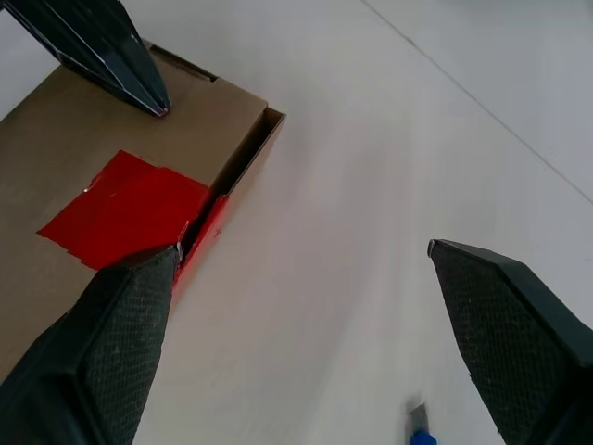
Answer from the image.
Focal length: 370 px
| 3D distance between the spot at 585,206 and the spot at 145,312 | 0.291 m |
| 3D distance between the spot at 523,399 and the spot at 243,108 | 0.129 m |
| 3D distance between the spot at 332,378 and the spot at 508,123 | 0.221 m |
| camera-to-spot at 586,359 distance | 0.055 m |
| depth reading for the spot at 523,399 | 0.064 m |
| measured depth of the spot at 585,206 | 0.248 m |
